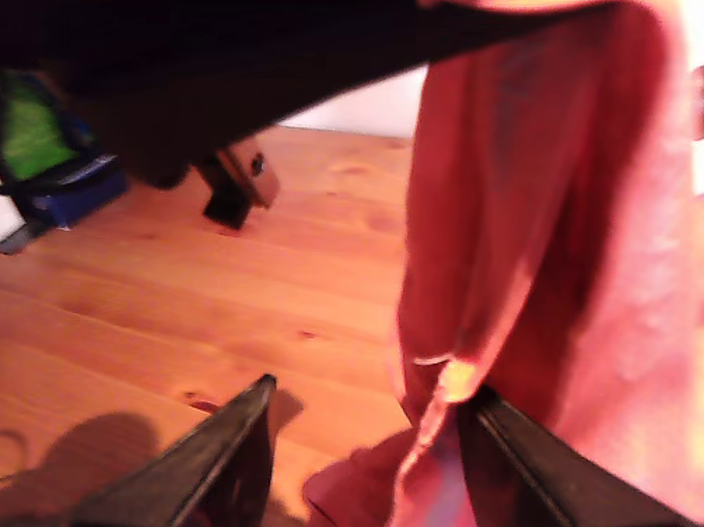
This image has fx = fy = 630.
The distance between the lens and the spot at (234,21) is 8.8 centimetres.
From the camera's viewpoint, the farther of the spot at (318,85) and the spot at (94,176) is the spot at (94,176).
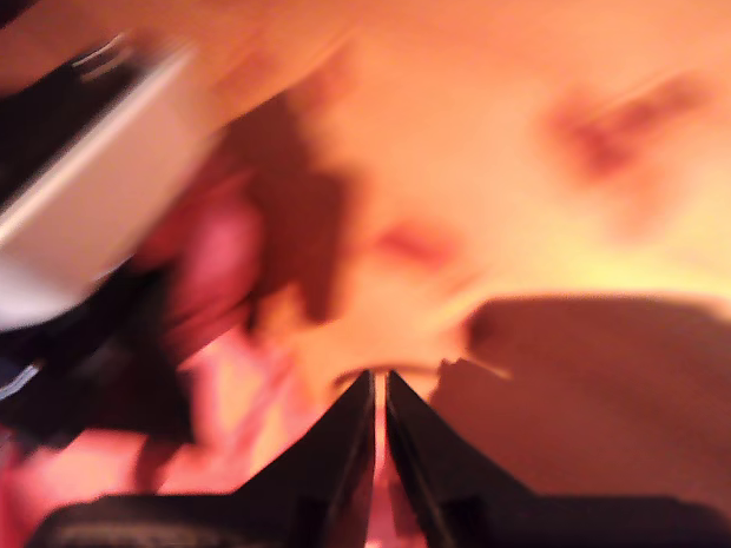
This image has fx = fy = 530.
The distance between the lens and the spot at (96,417) is 17.3 centimetres.
From the camera's viewpoint, the farther of the spot at (320,12) and the spot at (101,252) is the spot at (320,12).
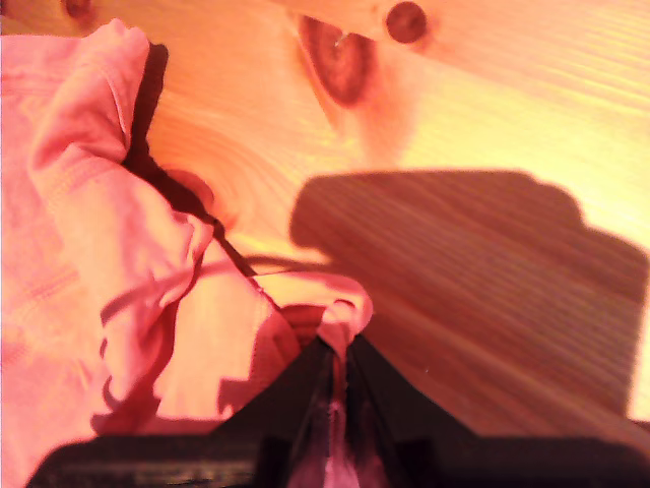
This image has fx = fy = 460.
The distance between the lens and the spot at (252,272) is 17.1 centimetres.
From the camera's viewpoint, the farther of the spot at (326,437) and the spot at (353,92) is the spot at (353,92).
